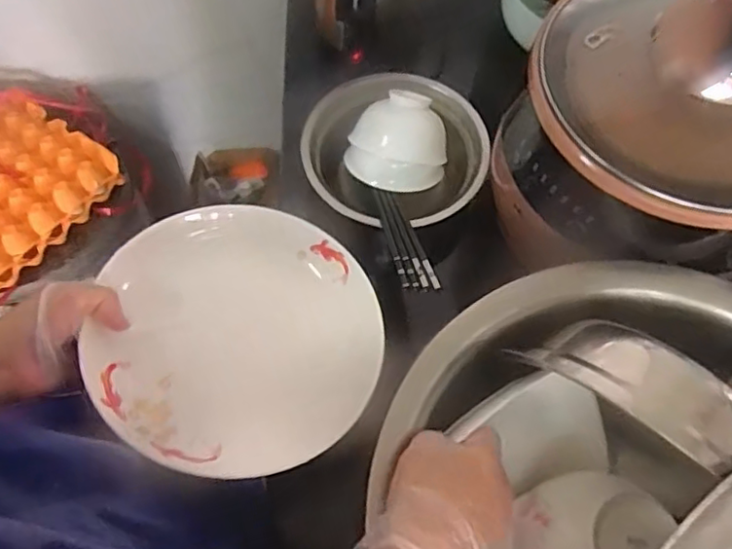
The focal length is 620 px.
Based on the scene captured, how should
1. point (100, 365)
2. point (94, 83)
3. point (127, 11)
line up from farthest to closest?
point (94, 83)
point (127, 11)
point (100, 365)

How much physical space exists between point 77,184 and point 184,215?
0.585 meters

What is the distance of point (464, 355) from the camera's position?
521mm

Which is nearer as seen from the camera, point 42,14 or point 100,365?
point 100,365

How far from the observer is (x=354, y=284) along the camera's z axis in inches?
20.80

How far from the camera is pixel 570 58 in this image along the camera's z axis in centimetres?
57.7

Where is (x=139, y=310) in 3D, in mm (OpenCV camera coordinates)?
(-182, 29, 490)

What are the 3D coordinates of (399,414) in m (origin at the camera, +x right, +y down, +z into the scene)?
(0.026, 0.111, 0.497)

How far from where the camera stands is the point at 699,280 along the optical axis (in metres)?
0.565

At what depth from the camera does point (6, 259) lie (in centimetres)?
94.6

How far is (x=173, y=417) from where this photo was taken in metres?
0.467

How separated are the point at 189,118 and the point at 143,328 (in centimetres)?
86.9

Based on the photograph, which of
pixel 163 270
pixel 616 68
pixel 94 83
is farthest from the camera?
pixel 94 83

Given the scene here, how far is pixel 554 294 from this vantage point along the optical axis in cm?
54.5

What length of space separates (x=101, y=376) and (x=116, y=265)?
0.310ft

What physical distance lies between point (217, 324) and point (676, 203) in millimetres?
381

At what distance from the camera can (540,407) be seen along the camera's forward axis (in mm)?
579

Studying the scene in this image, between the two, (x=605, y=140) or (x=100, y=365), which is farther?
(x=605, y=140)

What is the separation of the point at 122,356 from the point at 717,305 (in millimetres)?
500

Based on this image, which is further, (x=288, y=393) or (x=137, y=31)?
(x=137, y=31)

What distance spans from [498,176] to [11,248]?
2.489 ft

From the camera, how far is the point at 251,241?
53.6 centimetres

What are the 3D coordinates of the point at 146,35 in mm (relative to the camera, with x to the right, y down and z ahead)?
(-380, -414, 1058)
